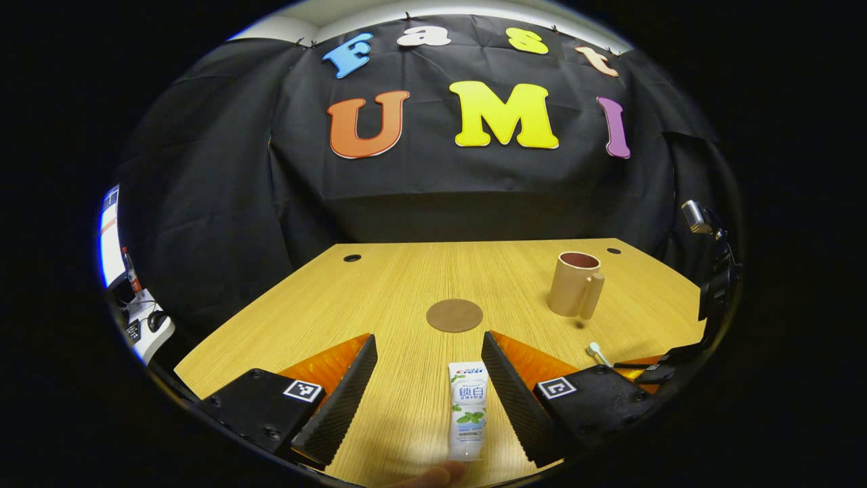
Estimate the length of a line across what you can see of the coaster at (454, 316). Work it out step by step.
Real size ≈ 9.5 cm
Opposite edges: (425, 316), (483, 316)
Size in the image = 483 - 425 = 58 px
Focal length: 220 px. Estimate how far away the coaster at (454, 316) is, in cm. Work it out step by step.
Distance from the camera = focal length * real size / size in the image = 220 * 9.5 / 58 = 36.0 cm
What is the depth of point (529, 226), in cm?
66.0
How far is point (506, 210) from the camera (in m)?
0.648
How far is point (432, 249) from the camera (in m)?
0.659
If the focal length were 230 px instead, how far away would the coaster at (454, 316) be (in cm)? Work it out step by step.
Distance from the camera = focal length * real size / size in the image = 230 * 9.5 / 58 = 37.7 cm
